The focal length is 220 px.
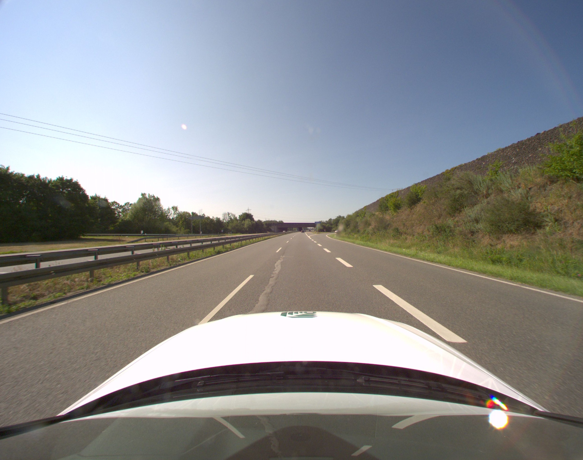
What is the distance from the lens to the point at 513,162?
1512 centimetres

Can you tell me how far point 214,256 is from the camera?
13.4 meters

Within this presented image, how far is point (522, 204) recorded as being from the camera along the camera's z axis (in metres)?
10.3

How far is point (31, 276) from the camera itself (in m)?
5.06

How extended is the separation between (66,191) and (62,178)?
249cm

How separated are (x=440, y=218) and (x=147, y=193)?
73.7 meters

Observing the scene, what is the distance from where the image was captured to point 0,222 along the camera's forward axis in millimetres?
27852

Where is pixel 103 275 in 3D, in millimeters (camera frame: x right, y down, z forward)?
(-6683, 1627, 7599)

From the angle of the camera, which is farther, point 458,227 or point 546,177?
point 458,227

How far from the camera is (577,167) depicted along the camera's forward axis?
9754mm

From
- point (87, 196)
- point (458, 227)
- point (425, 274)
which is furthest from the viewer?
point (87, 196)

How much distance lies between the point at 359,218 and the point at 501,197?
38240 mm

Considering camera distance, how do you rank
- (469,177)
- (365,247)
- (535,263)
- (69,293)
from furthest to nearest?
1. (365,247)
2. (469,177)
3. (535,263)
4. (69,293)

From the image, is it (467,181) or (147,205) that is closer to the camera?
(467,181)

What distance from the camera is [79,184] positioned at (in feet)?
129

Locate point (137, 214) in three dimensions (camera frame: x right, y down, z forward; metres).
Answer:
(-45.49, -4.10, 62.73)

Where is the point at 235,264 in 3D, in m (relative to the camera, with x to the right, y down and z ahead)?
(-2.70, 1.61, 9.84)

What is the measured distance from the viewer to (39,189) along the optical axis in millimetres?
33404

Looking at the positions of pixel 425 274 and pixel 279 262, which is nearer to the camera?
pixel 425 274

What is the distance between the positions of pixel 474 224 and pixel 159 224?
78.1 metres

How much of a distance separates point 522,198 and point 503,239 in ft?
8.59

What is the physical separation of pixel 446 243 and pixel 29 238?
49355 millimetres

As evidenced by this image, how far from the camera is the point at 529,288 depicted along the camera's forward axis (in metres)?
5.67
